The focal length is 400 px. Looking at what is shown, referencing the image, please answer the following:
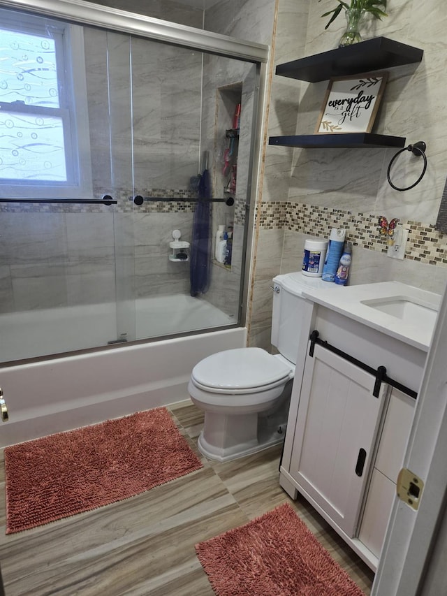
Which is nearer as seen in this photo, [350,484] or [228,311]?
[350,484]

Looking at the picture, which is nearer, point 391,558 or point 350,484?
point 391,558

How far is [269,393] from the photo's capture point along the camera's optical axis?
5.98 ft

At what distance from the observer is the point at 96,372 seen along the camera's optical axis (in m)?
2.10

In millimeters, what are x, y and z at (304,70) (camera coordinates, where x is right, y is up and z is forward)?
(377, 1063, 1868)

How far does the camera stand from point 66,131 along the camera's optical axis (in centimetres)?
217

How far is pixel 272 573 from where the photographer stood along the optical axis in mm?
1400

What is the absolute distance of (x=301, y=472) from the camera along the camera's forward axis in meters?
1.63

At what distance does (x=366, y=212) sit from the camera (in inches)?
73.7

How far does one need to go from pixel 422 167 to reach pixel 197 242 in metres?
1.42

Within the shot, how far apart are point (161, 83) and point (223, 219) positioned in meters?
0.83

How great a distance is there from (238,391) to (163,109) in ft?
5.50

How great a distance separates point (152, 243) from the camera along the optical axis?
248cm

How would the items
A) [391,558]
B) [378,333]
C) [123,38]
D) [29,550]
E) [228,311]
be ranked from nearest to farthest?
[391,558], [378,333], [29,550], [123,38], [228,311]

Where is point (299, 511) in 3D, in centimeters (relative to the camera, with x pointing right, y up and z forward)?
(32, -89, 167)

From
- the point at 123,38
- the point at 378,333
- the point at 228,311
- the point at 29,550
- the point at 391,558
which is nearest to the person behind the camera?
the point at 391,558

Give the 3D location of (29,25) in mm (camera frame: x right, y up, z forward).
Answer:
(-877, 1233, 1812)

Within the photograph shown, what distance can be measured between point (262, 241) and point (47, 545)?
1.76 m

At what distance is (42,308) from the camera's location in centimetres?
236

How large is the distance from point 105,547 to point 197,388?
691mm

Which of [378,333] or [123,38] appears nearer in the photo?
[378,333]

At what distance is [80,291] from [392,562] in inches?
86.3

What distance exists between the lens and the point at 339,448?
4.66 feet
